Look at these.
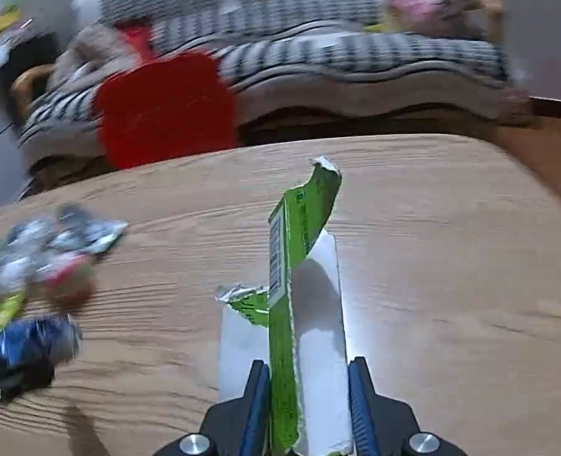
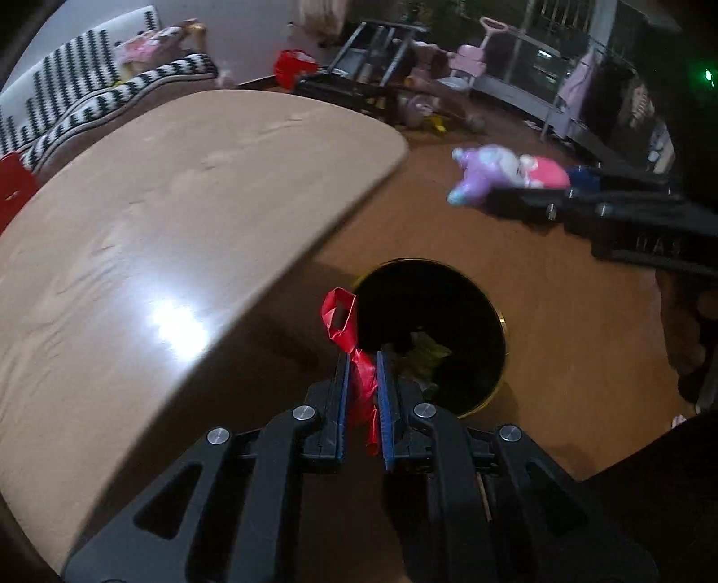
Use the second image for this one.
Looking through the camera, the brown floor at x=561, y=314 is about 0.73 m away.
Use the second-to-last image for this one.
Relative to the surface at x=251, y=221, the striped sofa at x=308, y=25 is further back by 0.92 m.
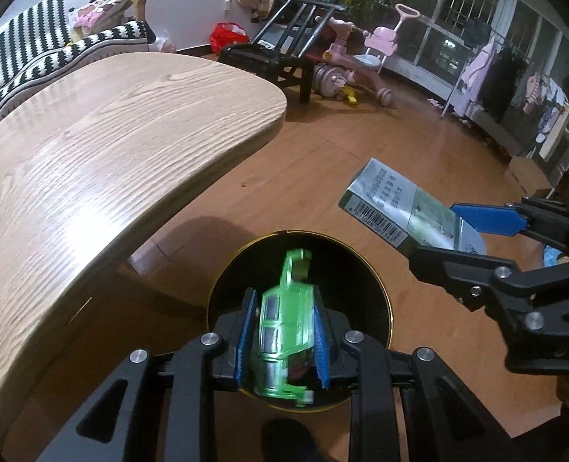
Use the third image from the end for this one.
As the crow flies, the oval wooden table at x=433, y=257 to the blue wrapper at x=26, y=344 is 0.34 m.
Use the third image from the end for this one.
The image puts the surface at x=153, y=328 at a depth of 0.32 m.
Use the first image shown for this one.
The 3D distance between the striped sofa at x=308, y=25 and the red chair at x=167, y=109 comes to 0.78 m.
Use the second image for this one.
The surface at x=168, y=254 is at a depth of 0.15 m.
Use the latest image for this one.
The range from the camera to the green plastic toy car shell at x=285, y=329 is 0.09 m.
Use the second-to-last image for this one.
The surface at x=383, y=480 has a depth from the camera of 0.45 m.
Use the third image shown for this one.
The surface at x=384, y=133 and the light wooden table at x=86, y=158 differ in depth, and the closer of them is the light wooden table at x=86, y=158.
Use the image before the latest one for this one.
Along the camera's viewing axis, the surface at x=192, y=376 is 0.11 m out.
